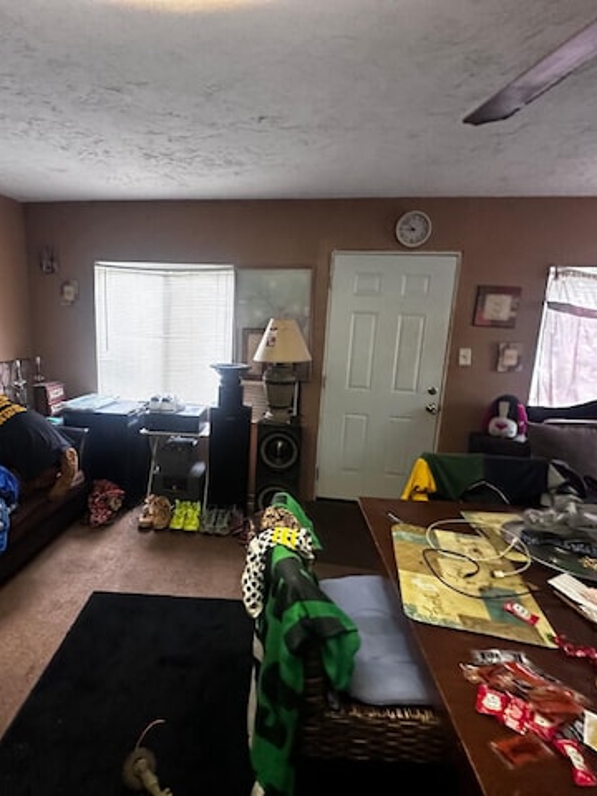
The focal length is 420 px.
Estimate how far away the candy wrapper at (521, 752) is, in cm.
70.4
